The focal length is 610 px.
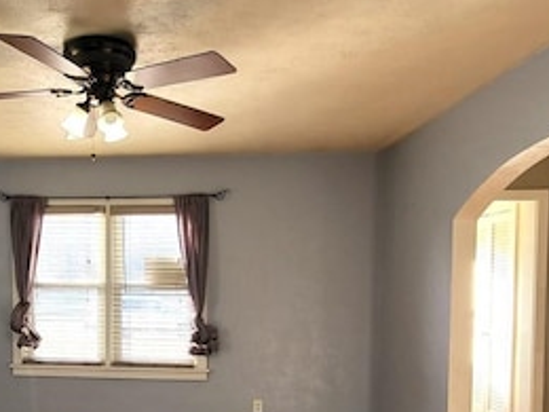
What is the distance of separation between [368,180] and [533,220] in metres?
1.36

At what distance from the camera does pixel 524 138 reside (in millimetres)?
3223

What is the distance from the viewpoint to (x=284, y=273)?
5.30 m

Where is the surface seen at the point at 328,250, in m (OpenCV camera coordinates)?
(0.41, 0.40, 5.37)

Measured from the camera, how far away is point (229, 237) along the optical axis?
5275 millimetres

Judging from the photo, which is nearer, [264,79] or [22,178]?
[264,79]

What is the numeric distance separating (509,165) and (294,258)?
7.37 ft

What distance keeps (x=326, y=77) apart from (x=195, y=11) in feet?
3.52

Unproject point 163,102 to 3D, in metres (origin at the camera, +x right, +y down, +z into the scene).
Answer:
(-0.49, -0.44, 2.71)

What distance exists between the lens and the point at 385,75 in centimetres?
341

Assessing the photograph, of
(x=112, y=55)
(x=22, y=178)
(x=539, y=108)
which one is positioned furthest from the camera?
(x=22, y=178)

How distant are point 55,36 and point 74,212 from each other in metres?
2.83

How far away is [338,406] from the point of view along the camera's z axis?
5222mm

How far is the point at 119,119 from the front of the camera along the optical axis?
2.73 meters

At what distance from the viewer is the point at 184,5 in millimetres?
2399

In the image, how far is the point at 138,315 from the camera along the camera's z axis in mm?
5139

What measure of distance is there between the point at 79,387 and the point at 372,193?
117 inches

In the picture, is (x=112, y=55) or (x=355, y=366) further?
(x=355, y=366)

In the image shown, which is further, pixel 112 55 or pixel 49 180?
pixel 49 180

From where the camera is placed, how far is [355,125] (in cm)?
449

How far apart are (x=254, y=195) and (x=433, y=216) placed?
1.62m

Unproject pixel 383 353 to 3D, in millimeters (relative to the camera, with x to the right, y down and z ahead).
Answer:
(826, 1194, 5061)

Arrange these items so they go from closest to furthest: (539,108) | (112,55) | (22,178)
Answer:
1. (112,55)
2. (539,108)
3. (22,178)
